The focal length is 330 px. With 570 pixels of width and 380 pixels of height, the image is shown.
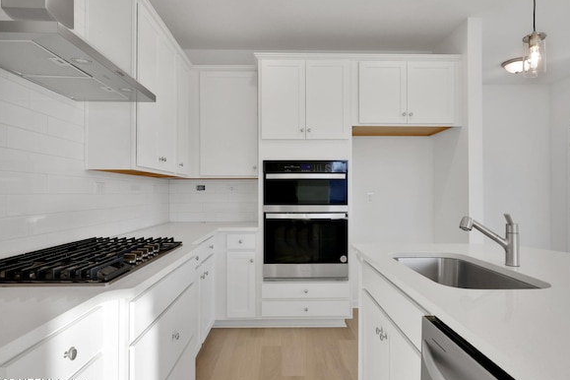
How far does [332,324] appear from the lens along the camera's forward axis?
3043 millimetres

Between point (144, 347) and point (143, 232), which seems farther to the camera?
point (143, 232)

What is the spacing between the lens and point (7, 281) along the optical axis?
1.14 metres

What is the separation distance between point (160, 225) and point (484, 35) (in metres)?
3.64

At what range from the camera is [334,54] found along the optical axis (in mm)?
3010

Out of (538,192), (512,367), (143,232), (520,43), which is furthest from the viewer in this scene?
(538,192)

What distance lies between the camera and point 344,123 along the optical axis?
9.92ft

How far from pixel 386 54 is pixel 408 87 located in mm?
359

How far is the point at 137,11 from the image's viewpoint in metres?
2.05

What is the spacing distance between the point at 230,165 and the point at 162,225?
0.86 meters

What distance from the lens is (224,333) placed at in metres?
2.97

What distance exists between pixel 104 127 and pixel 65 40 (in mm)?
998

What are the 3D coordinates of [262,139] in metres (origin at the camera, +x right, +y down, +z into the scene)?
(-0.21, -0.46, 3.02)

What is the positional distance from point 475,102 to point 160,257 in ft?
9.30

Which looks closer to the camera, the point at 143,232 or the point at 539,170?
the point at 143,232

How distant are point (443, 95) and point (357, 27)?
1.02 metres

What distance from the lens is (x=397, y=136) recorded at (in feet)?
11.8

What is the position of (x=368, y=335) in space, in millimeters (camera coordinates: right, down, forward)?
(430, 744, 1668)

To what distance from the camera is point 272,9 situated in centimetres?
275

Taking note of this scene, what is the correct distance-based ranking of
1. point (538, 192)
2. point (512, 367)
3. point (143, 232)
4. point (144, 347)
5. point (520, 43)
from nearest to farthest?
point (512, 367) → point (144, 347) → point (143, 232) → point (520, 43) → point (538, 192)

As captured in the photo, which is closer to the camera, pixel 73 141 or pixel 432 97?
pixel 73 141

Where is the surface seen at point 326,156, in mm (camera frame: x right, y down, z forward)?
(384, -313, 3025)

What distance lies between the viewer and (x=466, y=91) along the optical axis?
2.92 meters
